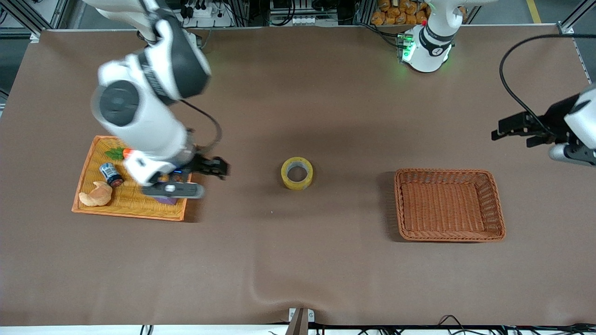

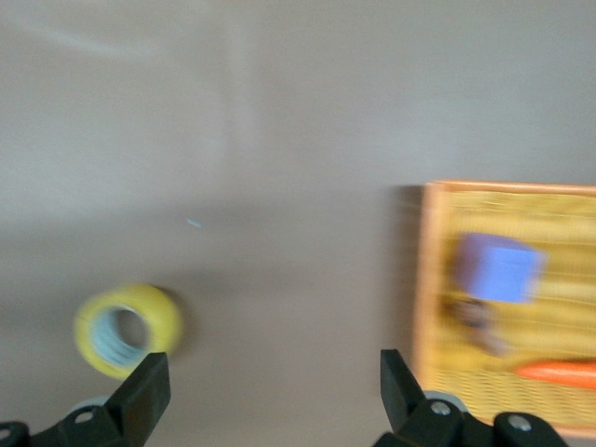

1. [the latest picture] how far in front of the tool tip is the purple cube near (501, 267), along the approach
The purple cube near (501, 267): 226 millimetres.
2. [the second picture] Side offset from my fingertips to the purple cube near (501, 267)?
Maybe 233 millimetres right.
